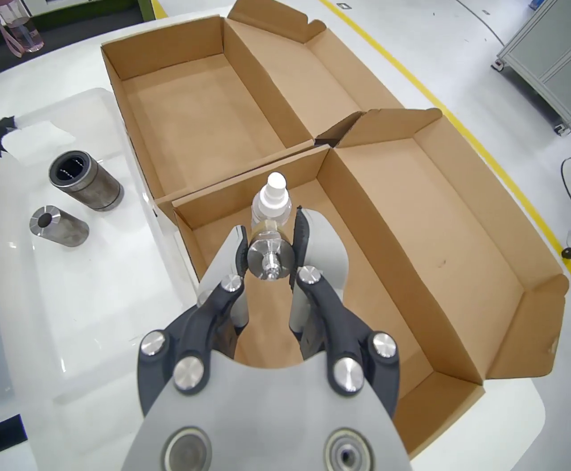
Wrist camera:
Of the pair the spot at (334, 159) and the spot at (88, 61), the one farther out is the spot at (88, 61).
Of the pair the spot at (189, 178) and the spot at (154, 359), the one farther out is the spot at (189, 178).
Of the pair the spot at (82, 250) and the spot at (319, 65), the one farther out is the spot at (319, 65).
The distance between the lens and the spot at (428, 39) is 153.6 centimeters.
A straight line from the spot at (334, 159) to the spot at (428, 39) would be 214.8 centimeters long.
Measured point to point, the spot at (189, 178) and the spot at (88, 61) are 35.3 centimeters apart.
Measured point to point, the spot at (154, 359) and the spot at (319, 65) are 53.6 centimeters apart.
